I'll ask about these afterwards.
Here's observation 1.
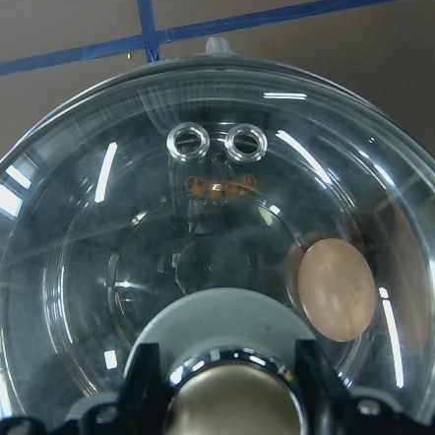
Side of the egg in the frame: right.
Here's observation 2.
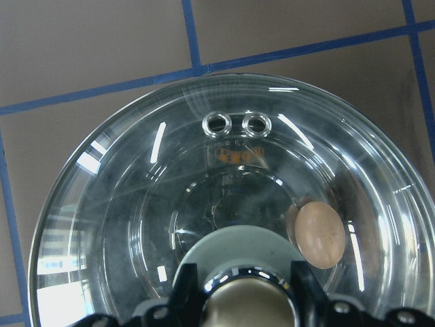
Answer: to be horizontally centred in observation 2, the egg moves left.
